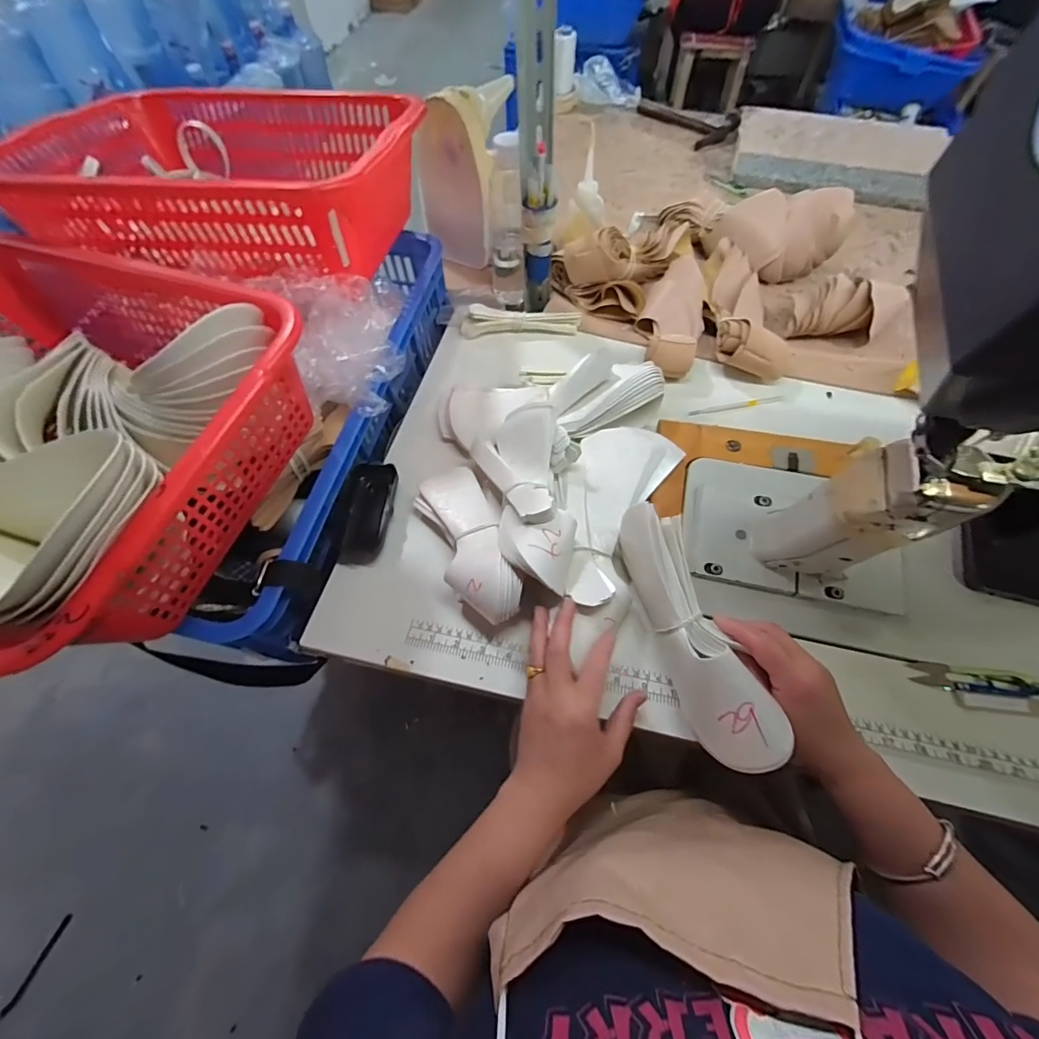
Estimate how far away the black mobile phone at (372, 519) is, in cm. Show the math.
Opposite edges: (375, 464), (360, 563)
True size across the view ≈ 11.1 cm
Apparent size = √((375 − 360)² + (563 − 464)²) = 100 px
Focal length ≈ 450 px
Depth = focal length × true size / apparent size = 450 × 11.1 / 100 = 50.0 cm
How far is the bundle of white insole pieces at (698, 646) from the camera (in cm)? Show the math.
Opposite edges: (624, 513), (776, 770)
True size across the view ≈ 25.4 cm
Apparent size = √((776 − 624)² + (770 − 513)²) = 299 px
Depth = focal length × true size / apparent size = 450 × 25.4 / 299 = 38.2 cm
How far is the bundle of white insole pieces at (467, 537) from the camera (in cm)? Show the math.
Opposite edges: (442, 474), (503, 623)
True size across the view ≈ 16.3 cm
Apparent size = √((503 − 442)² + (623 − 474)²) = 161 px
Depth = focal length × true size / apparent size = 450 × 16.3 / 161 = 45.6 cm
